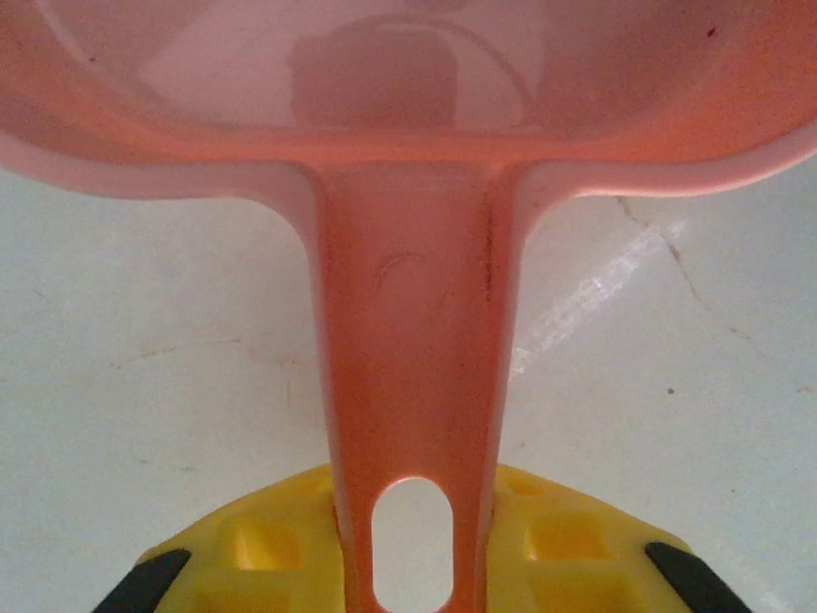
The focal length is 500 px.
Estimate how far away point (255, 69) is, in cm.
8.7
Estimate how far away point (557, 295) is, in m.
0.101
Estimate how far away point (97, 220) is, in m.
0.090
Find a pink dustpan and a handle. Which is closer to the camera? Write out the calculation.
Pink dustpan: at (410, 130), depth ≈ 9.1 cm
Handle: at (421, 242), depth ≈ 6.8 cm
Compare the depths: 6.8 < 9.1
Closer to the camera: handle
